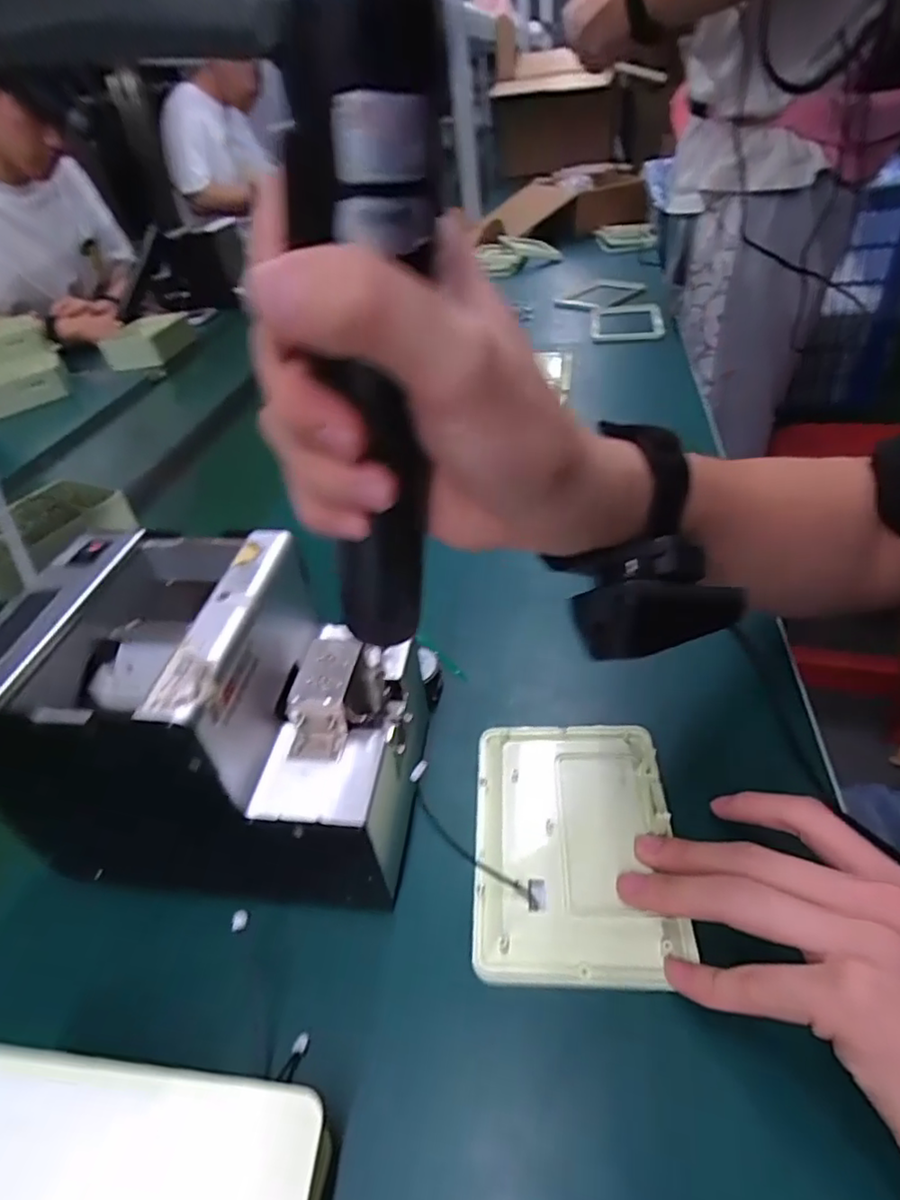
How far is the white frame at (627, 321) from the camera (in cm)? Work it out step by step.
Opposite edges: (589, 326), (664, 321)
Real size ≈ 11.5 cm
Apparent size = √((664 − 589)² + (326 − 321)²) = 75 px
Focal length ≈ 620 px
Distance from the camera = focal length × real size / apparent size = 620 × 11.5 / 75 = 95.1 cm
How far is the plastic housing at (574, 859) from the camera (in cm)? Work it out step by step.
Opposite edges: (588, 726), (588, 989)
Real size ≈ 13.6 cm
Apparent size = 989 − 726 = 263 px
Distance from the camera = focal length × real size / apparent size = 620 × 13.6 / 263 = 32.1 cm
